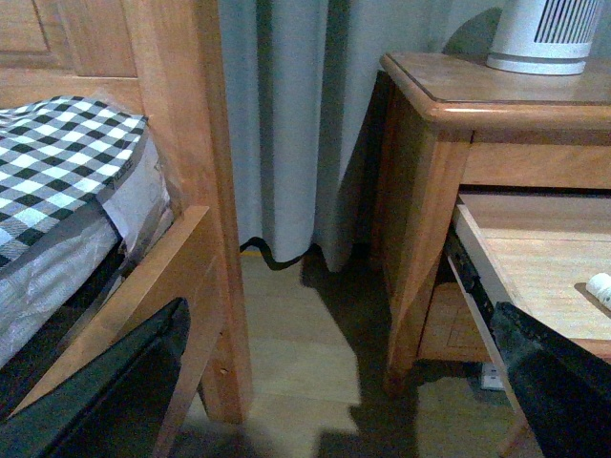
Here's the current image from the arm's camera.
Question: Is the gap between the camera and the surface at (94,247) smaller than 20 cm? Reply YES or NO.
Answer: NO

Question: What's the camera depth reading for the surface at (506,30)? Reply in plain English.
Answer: Maybe 52.6 cm.

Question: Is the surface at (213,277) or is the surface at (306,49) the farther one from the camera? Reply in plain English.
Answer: The surface at (306,49), I'd say.

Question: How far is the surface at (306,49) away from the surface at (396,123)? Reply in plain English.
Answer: That's roughly 20.7 cm.

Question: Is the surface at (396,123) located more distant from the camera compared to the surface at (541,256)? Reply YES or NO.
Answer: YES

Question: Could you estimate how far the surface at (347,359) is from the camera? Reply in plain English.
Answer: Roughly 71.6 cm.

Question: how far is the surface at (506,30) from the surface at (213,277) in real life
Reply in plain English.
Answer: About 51.7 cm apart.

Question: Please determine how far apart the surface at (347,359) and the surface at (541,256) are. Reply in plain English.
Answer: About 43.3 cm apart.

